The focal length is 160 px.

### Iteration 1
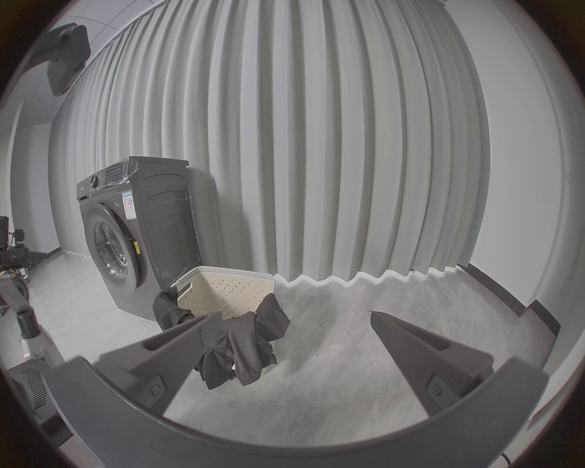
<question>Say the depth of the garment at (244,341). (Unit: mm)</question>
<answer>340 millimetres</answer>
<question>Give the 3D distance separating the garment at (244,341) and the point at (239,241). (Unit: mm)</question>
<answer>767 millimetres</answer>
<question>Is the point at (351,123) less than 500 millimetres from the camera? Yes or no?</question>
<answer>No</answer>

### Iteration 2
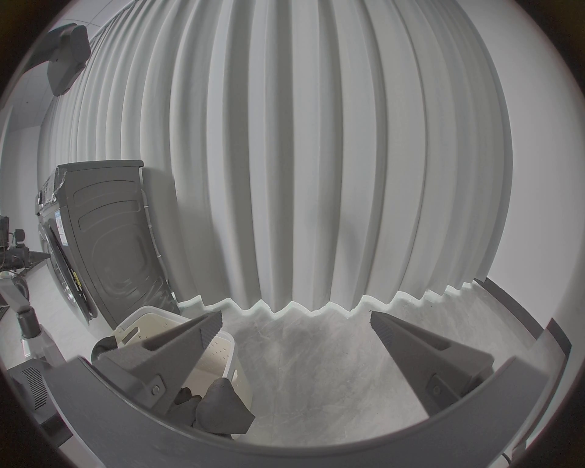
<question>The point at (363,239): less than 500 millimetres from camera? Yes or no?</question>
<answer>No</answer>
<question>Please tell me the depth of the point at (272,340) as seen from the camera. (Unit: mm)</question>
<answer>661 millimetres</answer>
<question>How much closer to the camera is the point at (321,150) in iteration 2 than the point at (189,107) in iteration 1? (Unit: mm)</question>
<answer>147 millimetres</answer>
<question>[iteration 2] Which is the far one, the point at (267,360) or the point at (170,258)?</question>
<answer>The point at (170,258)</answer>
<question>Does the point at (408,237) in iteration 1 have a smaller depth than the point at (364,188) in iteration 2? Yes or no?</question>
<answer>No</answer>
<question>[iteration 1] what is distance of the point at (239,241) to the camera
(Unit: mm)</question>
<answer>1036 millimetres</answer>
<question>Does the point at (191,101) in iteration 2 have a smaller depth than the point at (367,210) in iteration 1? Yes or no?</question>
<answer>Yes</answer>
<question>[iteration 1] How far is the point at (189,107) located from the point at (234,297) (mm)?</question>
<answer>1125 millimetres</answer>
